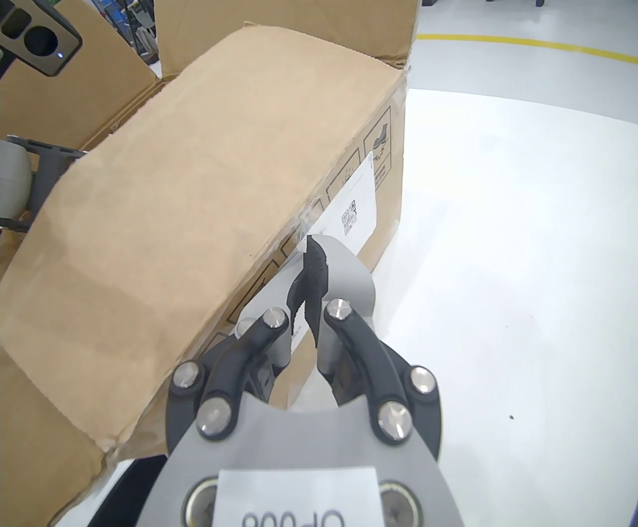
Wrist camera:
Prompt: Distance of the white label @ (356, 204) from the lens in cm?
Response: Approximately 15.3 centimeters.

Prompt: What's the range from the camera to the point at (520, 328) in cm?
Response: Approximately 18.9 centimeters.

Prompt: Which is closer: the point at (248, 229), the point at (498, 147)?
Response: The point at (248, 229).

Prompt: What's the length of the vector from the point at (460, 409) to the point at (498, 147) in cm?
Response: Approximately 29.5 centimeters.

